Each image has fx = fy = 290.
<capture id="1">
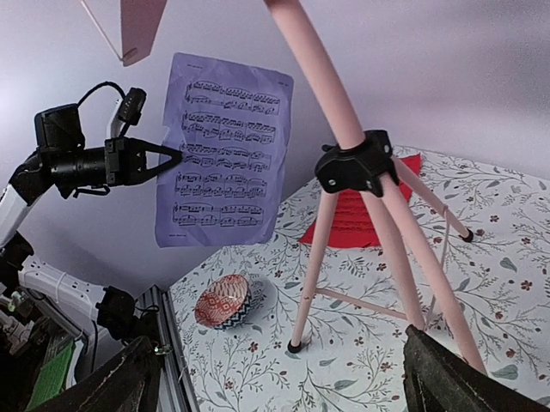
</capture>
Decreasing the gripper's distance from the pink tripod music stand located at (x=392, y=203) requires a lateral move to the right.
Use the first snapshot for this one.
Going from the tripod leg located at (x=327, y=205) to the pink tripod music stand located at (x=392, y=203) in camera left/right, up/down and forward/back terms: 1 in to the right, 0 in up and 2 in back.
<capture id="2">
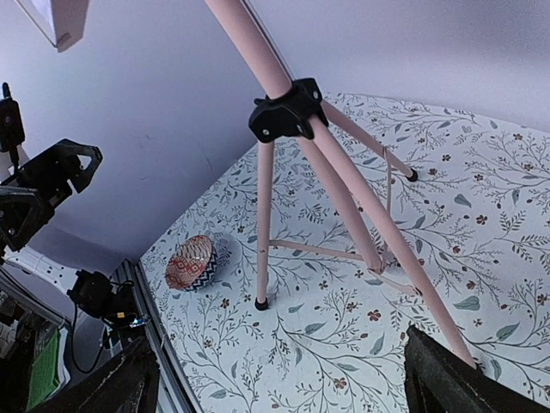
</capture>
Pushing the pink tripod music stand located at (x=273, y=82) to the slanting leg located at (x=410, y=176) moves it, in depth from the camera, farther
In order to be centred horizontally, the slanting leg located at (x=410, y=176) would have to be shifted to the left.
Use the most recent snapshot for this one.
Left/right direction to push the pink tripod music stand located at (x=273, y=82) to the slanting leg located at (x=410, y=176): right.
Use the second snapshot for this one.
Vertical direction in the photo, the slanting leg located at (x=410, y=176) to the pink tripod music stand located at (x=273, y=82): up.
